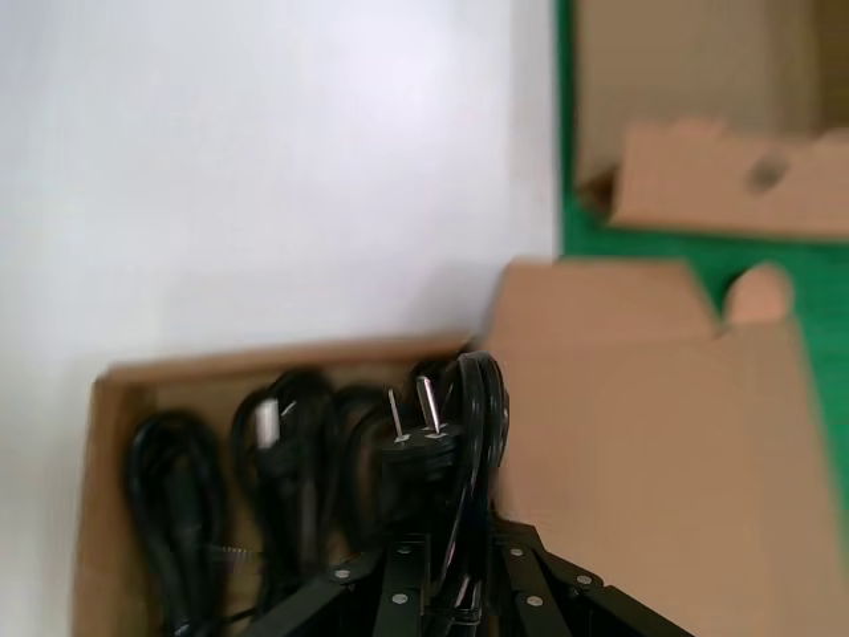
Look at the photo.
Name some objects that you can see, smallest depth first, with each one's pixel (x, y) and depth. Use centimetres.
1. brown cardboard box: [671, 451], 29.5 cm
2. brown cardboard box: [699, 116], 35.2 cm

